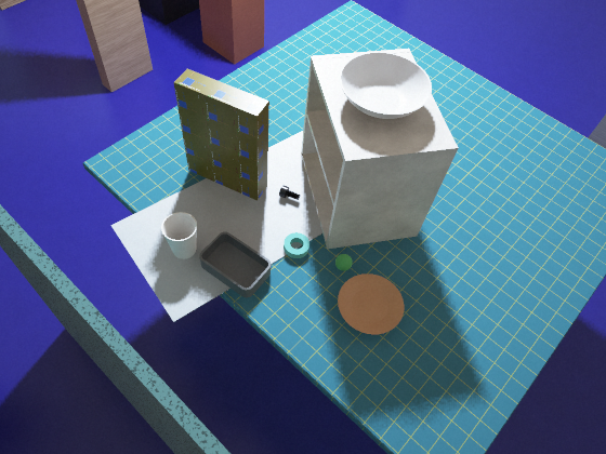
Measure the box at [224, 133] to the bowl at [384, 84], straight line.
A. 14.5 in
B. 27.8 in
A
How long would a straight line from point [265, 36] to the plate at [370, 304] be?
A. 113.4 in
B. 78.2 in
B
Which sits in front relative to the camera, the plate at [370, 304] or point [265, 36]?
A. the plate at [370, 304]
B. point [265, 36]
A
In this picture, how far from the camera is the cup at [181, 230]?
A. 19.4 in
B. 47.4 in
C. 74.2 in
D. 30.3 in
B
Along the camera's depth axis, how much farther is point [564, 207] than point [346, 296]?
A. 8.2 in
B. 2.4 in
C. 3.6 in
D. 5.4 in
A
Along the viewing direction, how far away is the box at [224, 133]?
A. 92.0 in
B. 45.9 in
B
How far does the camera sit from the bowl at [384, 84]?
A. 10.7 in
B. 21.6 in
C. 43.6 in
C
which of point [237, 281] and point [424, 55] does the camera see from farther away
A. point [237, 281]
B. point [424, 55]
B
